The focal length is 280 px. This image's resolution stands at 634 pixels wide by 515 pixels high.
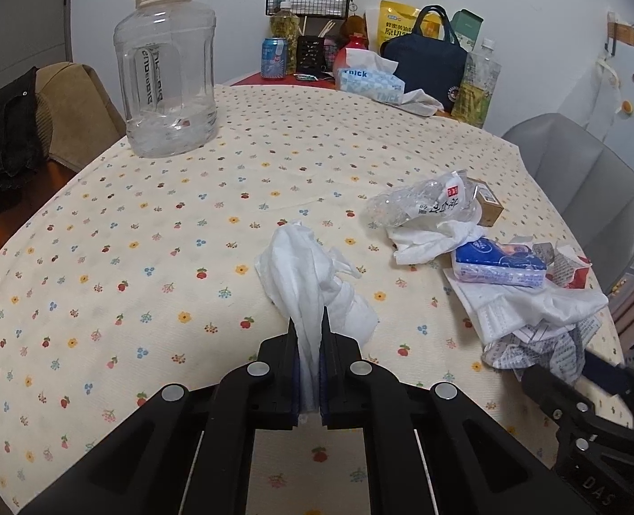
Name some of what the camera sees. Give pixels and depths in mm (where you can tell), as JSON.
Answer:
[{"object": "big clear water jug", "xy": [165, 67]}, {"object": "white crumpled tissue", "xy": [313, 273], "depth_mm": 111}, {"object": "flowered desk", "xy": [127, 273], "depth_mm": 153}]

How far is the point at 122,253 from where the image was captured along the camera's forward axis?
0.164 metres

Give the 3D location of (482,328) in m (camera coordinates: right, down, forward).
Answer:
(0.092, 0.040, 0.129)

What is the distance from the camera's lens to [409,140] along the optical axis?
1.192 feet

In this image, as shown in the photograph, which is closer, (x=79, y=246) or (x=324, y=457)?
(x=324, y=457)

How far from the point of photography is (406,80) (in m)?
0.540

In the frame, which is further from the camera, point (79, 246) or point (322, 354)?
point (79, 246)

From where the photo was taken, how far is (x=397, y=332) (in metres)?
0.152

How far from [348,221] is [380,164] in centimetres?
11.8

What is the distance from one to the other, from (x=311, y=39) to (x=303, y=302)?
2.736ft

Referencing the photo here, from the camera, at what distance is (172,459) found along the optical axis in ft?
0.144

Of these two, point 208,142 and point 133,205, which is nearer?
point 133,205

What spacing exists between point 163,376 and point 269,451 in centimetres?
6.3

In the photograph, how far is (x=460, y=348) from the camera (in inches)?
5.78

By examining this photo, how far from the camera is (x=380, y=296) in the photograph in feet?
0.553

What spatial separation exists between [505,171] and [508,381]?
1.217 ft

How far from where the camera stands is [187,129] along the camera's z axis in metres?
0.262

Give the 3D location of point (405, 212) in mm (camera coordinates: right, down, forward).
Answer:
(57, -29, 171)
